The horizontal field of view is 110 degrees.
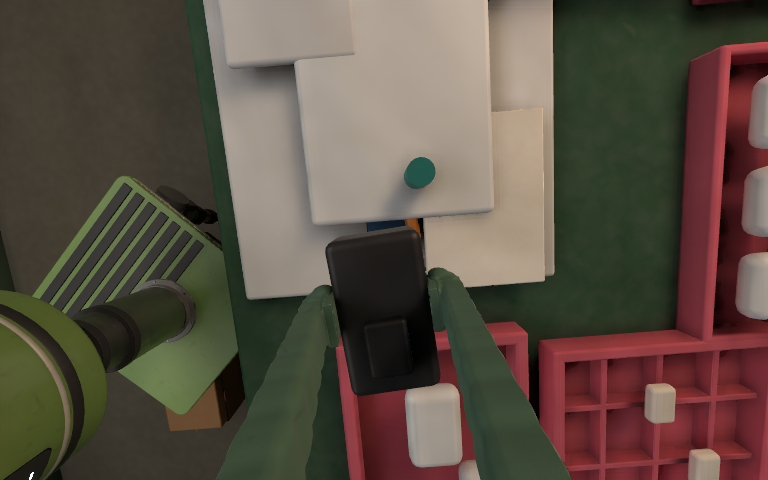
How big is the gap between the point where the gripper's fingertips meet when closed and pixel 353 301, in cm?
3.0

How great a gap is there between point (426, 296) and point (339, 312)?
6.8 cm

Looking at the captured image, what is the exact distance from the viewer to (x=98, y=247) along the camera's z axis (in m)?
0.80

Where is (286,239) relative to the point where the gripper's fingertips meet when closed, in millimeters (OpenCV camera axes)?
(-204, -52, 344)

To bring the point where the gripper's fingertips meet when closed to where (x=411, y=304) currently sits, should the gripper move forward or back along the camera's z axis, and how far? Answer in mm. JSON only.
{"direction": "back", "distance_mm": 19}

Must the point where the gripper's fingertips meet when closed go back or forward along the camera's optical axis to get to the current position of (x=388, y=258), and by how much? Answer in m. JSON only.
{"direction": "back", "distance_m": 0.024}

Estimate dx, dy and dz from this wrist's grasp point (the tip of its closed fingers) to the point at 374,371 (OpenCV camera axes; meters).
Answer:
(-0.006, 0.047, -0.025)

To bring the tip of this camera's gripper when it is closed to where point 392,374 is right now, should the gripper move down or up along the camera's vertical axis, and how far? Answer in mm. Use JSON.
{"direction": "down", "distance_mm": 49}

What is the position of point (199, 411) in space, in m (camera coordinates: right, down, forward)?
(-0.818, 0.760, 1.209)

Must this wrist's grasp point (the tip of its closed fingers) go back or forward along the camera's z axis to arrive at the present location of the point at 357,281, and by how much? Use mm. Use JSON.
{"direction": "back", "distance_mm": 21}

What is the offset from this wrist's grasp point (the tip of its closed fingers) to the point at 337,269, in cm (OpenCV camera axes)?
(-3.4, -2.9, -2.2)

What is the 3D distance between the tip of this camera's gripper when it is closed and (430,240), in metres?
0.33

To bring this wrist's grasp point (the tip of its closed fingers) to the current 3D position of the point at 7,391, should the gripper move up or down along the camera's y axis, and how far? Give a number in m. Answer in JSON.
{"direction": "down", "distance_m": 0.152}

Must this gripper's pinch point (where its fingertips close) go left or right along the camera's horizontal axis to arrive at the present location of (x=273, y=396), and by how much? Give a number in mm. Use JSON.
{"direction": "left", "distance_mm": 41}

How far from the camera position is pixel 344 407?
577 millimetres

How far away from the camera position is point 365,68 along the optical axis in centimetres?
49.4

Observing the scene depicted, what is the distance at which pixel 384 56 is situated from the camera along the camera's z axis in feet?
1.61

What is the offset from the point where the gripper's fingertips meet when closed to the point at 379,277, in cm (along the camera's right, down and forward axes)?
(-0.3, -2.3, -2.2)

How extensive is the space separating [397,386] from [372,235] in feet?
0.40
